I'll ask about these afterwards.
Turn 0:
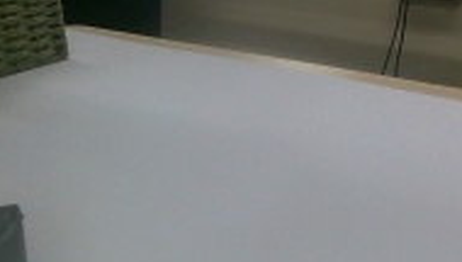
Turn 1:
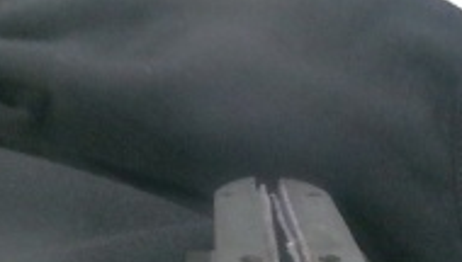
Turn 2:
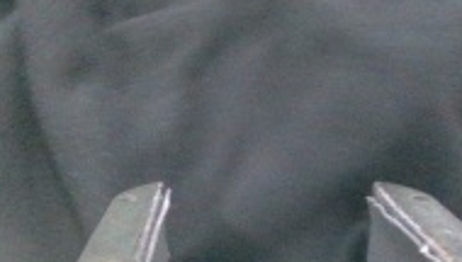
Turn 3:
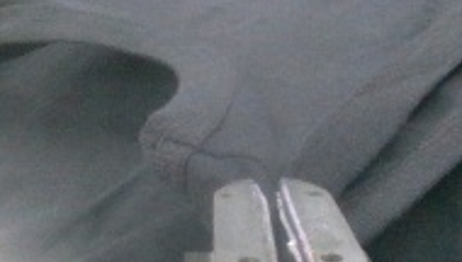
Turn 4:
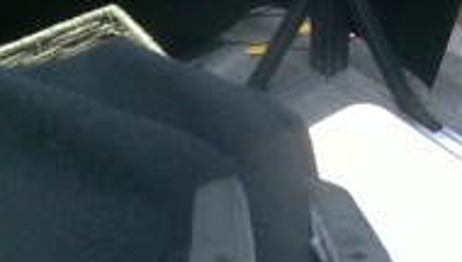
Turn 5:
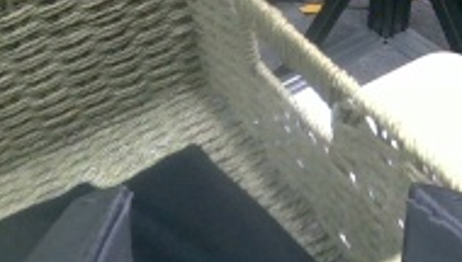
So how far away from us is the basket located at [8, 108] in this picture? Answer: Approx. 13.4 inches
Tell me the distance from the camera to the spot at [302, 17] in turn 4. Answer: Approx. 55.3 inches
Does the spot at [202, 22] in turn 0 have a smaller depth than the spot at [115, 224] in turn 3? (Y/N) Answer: N
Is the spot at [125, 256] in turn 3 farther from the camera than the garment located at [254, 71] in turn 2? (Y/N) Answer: Y
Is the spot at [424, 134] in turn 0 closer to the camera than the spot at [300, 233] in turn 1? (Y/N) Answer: N
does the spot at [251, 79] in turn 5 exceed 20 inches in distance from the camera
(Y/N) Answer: N
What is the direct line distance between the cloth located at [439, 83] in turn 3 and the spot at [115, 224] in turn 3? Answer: Approx. 4.9 inches
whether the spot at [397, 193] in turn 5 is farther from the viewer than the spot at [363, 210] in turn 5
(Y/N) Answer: N
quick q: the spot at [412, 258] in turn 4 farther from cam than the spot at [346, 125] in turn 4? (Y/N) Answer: N
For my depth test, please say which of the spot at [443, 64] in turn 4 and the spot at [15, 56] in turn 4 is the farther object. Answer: The spot at [443, 64] in turn 4
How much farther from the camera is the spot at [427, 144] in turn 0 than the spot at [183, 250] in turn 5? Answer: 3.0 inches
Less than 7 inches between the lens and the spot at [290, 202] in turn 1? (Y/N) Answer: Y
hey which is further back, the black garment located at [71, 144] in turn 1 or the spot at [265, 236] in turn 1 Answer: The black garment located at [71, 144] in turn 1
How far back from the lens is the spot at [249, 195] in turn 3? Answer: Approx. 4.2 inches
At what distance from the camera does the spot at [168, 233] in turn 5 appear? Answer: Approx. 11.5 inches
